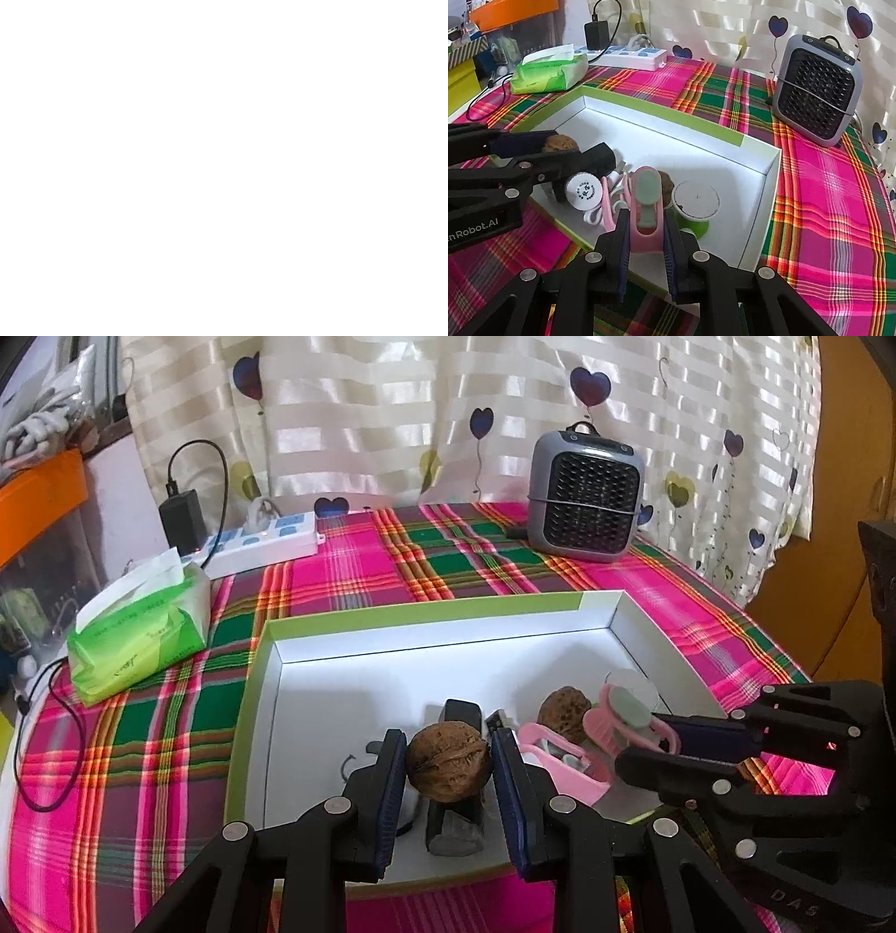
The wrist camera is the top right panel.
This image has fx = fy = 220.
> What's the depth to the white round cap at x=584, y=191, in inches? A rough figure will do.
6 in.
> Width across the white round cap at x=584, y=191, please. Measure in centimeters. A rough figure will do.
3 cm.
